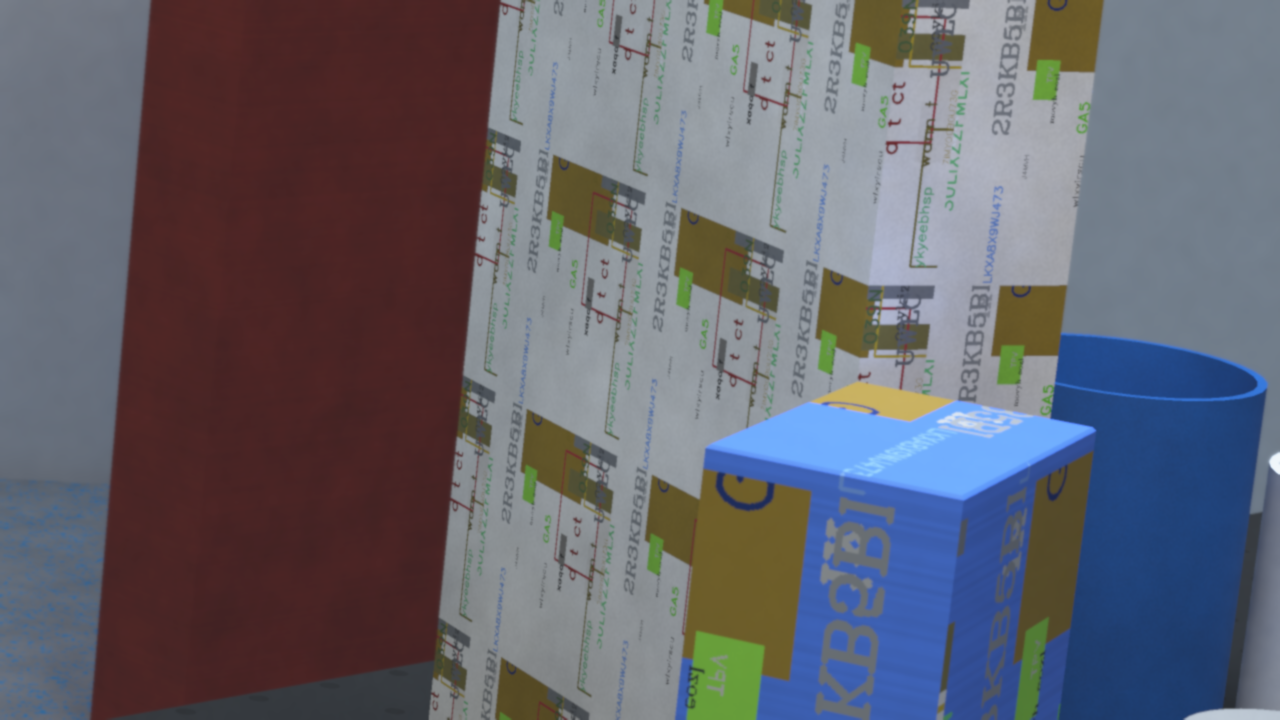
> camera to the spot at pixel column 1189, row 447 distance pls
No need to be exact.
4 feet.
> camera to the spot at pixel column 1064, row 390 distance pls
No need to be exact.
4 feet.
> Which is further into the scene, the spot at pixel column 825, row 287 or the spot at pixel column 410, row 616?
The spot at pixel column 410, row 616.
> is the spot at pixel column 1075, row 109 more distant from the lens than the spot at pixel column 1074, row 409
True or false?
False.
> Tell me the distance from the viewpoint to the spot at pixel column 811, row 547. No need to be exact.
3 feet.
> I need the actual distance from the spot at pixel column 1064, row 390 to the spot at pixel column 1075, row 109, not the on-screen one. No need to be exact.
1 foot.
